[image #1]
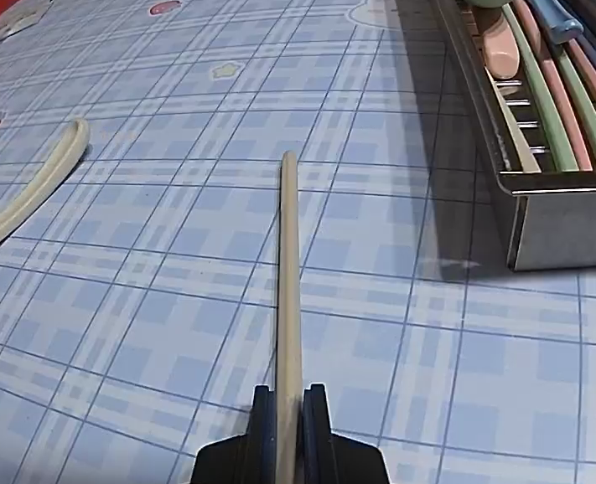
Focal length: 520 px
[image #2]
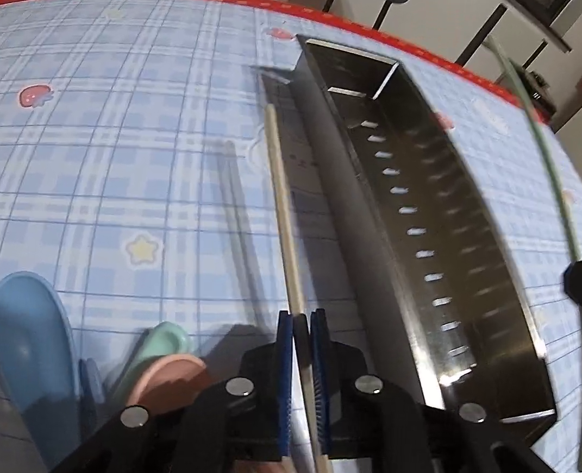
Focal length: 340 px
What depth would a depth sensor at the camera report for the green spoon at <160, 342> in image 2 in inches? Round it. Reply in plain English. From where the picture was taken, the green spoon at <160, 342> in image 2 is about 4 inches away.
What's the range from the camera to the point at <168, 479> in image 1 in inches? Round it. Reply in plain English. Relative to the camera, the point at <168, 479> in image 1 sits at a depth of 5 inches.
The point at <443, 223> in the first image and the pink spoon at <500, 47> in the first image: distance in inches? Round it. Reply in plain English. A straight line from the point at <443, 223> in the first image to the pink spoon at <500, 47> in the first image would be 4 inches long.
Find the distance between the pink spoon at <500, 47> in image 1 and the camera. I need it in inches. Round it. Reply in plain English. Judging by eye, the pink spoon at <500, 47> in image 1 is 8 inches from the camera.
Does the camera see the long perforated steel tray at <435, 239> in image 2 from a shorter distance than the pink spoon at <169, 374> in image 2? No.
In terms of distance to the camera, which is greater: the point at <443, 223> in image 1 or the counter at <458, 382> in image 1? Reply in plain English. Between the point at <443, 223> in image 1 and the counter at <458, 382> in image 1, the greater distance from the camera belongs to the point at <443, 223> in image 1.
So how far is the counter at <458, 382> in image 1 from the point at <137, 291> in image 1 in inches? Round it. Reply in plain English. Going straight from the counter at <458, 382> in image 1 to the point at <137, 291> in image 1 covers 4 inches.
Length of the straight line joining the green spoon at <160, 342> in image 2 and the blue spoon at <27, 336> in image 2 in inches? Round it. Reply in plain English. The segment joining the green spoon at <160, 342> in image 2 and the blue spoon at <27, 336> in image 2 has a length of 2 inches.
